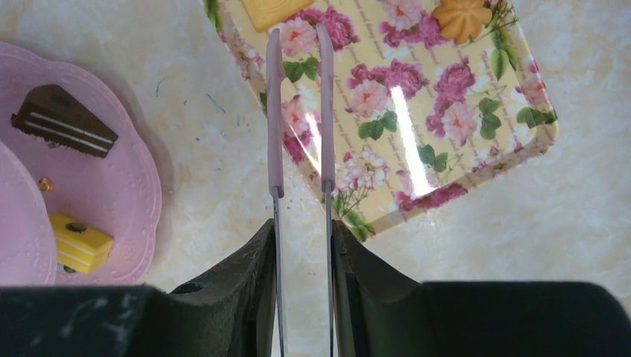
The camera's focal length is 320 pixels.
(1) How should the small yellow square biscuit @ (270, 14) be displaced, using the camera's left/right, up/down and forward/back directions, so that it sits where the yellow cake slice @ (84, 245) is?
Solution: 18.6 cm to the left, 19.9 cm down, 4.3 cm forward
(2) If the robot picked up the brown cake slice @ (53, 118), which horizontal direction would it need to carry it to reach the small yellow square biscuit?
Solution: right
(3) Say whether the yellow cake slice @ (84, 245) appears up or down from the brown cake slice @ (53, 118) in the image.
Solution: down
